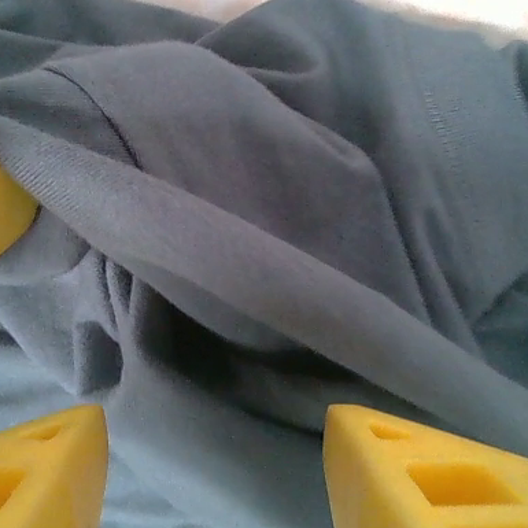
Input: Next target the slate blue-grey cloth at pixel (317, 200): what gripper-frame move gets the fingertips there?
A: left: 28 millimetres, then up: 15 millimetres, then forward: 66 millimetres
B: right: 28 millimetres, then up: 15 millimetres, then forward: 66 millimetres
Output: B
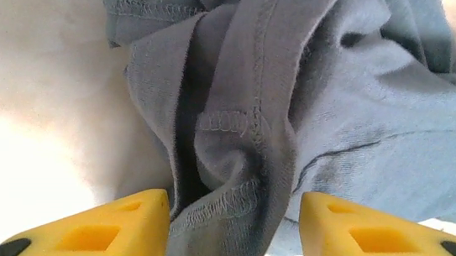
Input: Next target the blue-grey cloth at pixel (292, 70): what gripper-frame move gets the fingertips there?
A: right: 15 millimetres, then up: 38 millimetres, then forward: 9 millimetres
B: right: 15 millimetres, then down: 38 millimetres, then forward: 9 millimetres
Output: A
